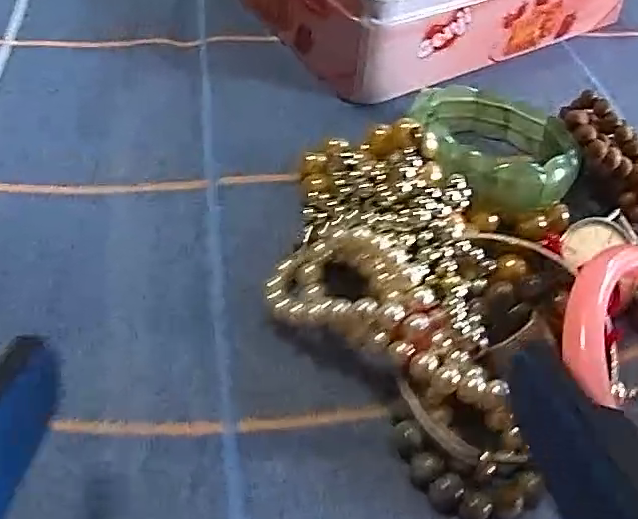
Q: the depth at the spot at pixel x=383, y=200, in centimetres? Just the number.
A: 17.8
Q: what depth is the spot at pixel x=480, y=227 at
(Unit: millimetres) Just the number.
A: 194
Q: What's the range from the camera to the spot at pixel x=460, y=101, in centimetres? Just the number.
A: 22.5
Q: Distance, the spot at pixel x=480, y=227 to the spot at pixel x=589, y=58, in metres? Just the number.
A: 0.148
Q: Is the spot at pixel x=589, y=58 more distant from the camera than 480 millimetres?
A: no
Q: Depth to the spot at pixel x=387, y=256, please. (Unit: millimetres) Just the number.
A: 166
